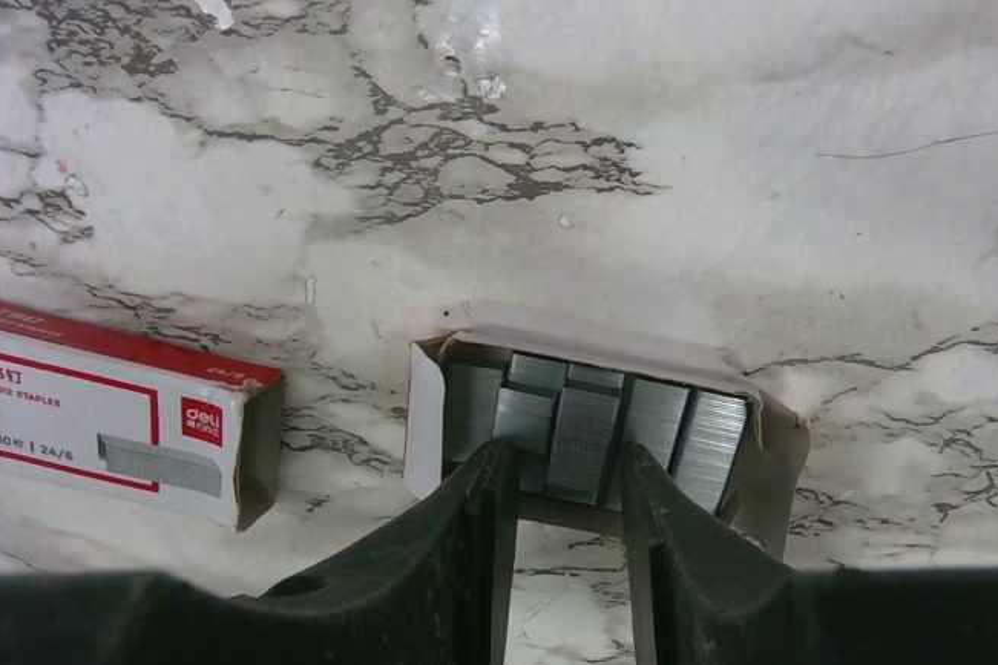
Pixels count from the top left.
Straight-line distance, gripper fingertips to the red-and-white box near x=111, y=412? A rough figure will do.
Looks like 0.10 m.
